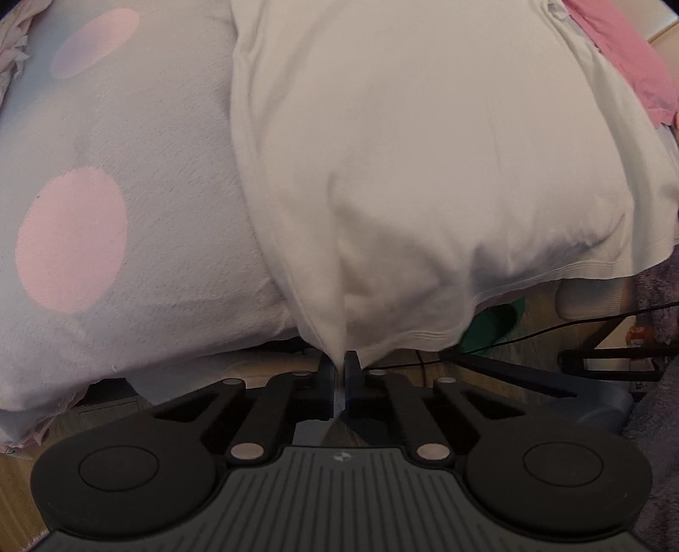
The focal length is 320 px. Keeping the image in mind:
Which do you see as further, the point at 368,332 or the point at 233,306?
the point at 368,332

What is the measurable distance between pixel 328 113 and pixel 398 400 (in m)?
0.133

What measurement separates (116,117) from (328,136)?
0.113 metres

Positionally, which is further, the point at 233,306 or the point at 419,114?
the point at 419,114

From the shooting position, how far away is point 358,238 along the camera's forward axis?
0.144 m

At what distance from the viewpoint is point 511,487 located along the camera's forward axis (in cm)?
4.5

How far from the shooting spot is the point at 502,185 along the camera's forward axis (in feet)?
0.545

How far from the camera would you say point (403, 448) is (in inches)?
2.48

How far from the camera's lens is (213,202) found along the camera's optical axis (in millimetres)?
125

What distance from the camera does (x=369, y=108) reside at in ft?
0.492

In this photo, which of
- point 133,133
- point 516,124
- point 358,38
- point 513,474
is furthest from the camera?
point 516,124

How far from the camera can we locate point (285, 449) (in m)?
0.062

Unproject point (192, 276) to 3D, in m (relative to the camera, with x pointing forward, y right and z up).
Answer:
(0.120, -0.061, 0.003)

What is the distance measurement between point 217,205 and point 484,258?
0.455ft

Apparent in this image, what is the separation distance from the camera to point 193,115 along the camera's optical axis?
0.127 m

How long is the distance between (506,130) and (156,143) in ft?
0.680

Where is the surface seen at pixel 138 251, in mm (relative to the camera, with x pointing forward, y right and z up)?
(114, -87, 14)
